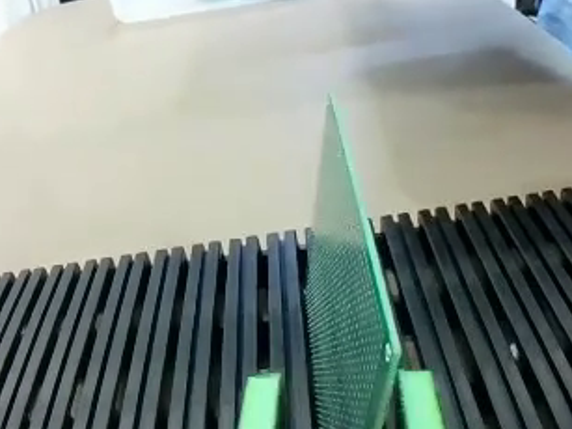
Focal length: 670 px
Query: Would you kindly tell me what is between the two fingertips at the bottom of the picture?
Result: A thin green panel
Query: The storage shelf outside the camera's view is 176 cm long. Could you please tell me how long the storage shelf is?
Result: The storage shelf is 176 cm long.
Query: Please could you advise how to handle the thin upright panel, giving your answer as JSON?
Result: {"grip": "hold gently by its two flat faces", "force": "light", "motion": "move slowly and keep it parallel to the slots", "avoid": "bending it or knocking its edges against the slats"}
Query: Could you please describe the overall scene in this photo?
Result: A thin, flat green panel is held upright on its edge between two bright green gripper fingertips. Below it is a black rack with many parallel slats, resting on a plain beige surface. A few partly visible items sit at the far edges of the view.
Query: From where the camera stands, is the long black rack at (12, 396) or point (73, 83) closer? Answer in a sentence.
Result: The nearer to the camera, of the long black rack at (12, 396) and point (73, 83), is the long black rack at (12, 396).
